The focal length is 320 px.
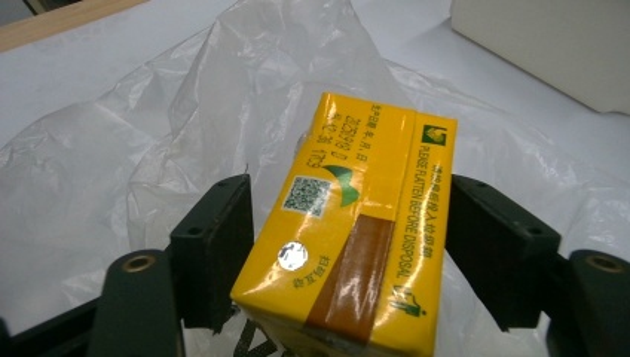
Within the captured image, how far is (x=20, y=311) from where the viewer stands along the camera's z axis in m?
0.160

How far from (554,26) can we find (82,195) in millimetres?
325

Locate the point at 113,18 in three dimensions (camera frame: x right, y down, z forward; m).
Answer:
(-0.204, -0.162, 0.323)

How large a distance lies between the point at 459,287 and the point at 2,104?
35.2cm

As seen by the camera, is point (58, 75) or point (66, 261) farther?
point (58, 75)

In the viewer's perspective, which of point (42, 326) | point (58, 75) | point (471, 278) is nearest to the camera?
point (42, 326)

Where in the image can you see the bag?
(186, 112)

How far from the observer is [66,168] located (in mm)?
173

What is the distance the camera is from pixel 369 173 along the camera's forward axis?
0.079 metres

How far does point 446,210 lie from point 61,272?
19.7 cm

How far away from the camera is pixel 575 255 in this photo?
2.53 inches

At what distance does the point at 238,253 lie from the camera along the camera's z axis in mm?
83

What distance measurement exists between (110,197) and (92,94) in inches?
4.64

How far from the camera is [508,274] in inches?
2.76

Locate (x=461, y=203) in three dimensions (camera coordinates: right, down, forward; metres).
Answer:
(0.039, 0.007, 0.086)

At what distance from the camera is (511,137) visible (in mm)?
221

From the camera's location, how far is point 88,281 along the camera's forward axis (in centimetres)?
16.7

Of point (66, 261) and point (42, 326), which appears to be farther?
point (66, 261)

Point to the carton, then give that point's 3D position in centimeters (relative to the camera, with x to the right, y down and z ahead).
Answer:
[355, 246], at (0.9, 1.4, 6.8)
